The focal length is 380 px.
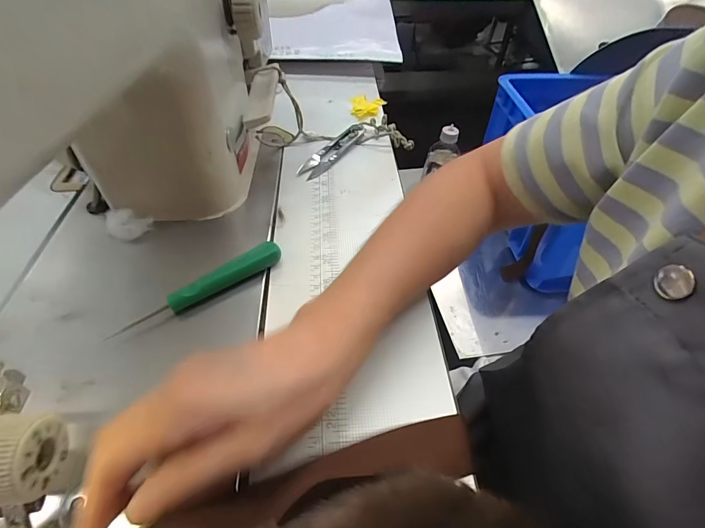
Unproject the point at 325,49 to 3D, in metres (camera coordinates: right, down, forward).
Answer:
(-0.038, -0.299, 0.527)

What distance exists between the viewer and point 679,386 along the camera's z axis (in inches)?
6.14

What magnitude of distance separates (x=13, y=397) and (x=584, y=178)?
0.326m

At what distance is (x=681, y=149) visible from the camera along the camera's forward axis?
179mm

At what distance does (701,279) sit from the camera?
0.156 m

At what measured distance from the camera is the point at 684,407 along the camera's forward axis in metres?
0.153

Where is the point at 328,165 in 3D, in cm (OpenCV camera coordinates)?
(-2.5, -10.2, 38.8)

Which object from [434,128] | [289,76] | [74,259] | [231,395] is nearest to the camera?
[231,395]

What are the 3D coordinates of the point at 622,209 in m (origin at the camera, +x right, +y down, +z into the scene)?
(0.147, -0.030, 0.207)

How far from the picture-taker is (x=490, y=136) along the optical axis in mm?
726

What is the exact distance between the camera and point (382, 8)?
66.3 cm

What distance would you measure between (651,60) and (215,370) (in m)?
0.285

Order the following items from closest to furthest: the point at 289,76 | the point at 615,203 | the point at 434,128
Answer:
the point at 615,203 < the point at 289,76 < the point at 434,128

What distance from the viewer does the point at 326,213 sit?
34.2 centimetres

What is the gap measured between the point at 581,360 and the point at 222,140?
291 millimetres

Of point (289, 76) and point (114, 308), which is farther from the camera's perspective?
point (289, 76)

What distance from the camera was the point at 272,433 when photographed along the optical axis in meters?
0.162

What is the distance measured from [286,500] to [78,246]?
0.253 metres

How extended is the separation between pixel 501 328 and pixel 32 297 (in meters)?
0.543

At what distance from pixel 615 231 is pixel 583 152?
0.052 m

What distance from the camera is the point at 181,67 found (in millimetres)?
257

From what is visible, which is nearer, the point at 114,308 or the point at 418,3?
the point at 114,308

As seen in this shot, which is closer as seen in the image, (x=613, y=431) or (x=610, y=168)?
(x=613, y=431)
